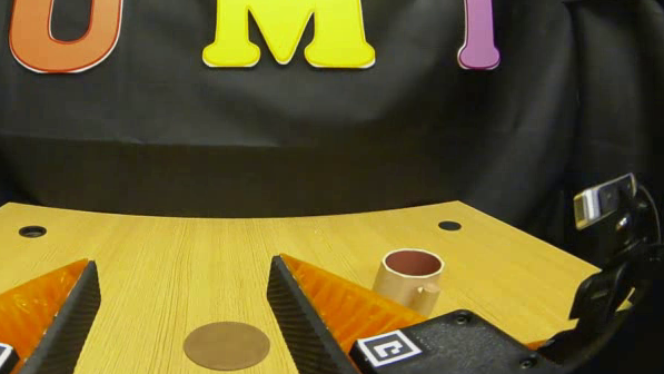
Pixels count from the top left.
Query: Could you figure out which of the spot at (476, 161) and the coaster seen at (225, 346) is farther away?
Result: the spot at (476, 161)
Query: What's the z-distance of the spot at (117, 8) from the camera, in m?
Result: 0.490 m
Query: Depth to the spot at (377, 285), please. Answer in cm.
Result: 42.5 cm
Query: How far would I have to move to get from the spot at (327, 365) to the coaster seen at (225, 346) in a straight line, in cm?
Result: 31.3 cm
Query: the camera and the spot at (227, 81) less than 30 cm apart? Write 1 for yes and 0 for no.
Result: 0
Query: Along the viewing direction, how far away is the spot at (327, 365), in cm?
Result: 9.6 cm
